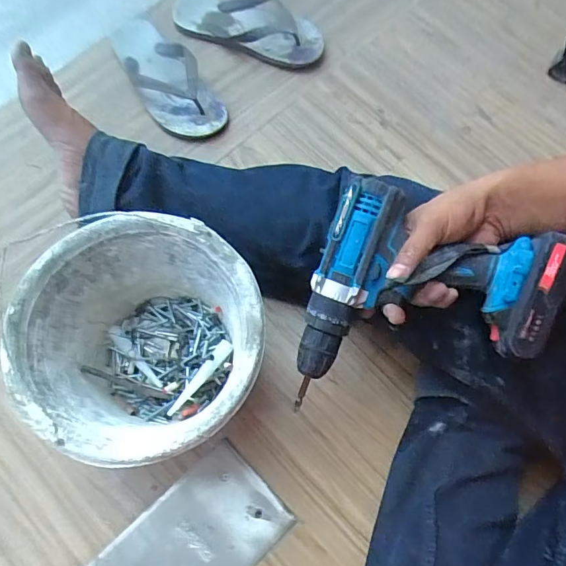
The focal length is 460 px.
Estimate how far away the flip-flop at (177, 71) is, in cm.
70.4
